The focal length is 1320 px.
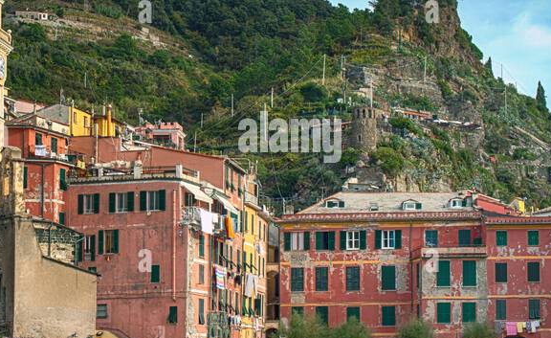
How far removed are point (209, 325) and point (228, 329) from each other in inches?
142

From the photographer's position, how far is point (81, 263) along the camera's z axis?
7088 centimetres

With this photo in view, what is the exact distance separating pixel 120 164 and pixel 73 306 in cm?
2094

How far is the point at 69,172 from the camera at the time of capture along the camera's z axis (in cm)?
7350

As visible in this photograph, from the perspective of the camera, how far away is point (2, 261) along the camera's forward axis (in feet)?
184

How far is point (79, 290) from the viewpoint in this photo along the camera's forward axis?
5717cm

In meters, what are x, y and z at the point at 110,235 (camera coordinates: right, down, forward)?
(-8.90, 3.56, 71.51)

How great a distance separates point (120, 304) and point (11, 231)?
610 inches

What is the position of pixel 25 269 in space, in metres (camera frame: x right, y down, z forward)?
(-10.50, 4.22, 55.64)

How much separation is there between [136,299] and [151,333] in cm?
203

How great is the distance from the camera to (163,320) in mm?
69744

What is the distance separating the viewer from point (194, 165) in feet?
257

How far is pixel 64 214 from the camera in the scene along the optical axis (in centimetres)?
7230

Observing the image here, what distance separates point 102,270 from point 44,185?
5.81m

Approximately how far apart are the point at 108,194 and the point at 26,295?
55.1 ft

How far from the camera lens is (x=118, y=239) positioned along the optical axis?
71.3 meters

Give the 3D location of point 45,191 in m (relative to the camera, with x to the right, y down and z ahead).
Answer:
(-12.57, 1.20, 72.44)

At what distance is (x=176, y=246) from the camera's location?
69.8m
